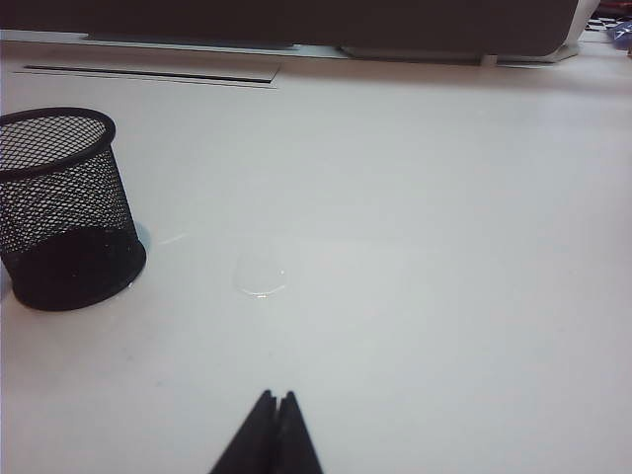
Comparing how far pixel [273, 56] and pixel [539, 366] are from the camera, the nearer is pixel [539, 366].
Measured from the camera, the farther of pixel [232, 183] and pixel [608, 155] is pixel [608, 155].
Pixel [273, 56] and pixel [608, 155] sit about 50.8 cm from each other.
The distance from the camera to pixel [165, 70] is 66.9 cm.
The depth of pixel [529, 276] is 31.5 cm.
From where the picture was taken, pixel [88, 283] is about 28.2 cm away.
